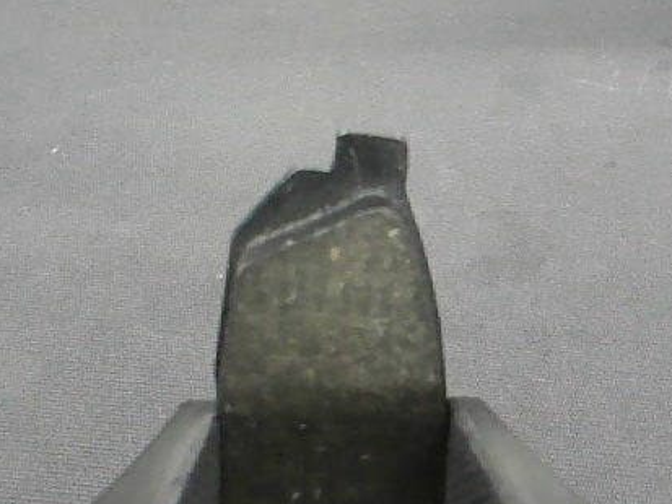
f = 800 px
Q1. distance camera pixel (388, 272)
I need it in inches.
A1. 4.9 inches

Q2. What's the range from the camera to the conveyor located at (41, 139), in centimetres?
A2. 57.4 centimetres

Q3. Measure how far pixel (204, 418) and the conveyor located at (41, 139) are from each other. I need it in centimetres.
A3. 51.4 centimetres

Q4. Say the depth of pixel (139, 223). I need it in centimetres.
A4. 50.7 centimetres

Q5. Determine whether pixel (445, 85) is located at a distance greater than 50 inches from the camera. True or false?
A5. false

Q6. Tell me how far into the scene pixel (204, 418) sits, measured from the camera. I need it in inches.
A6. 4.2 inches

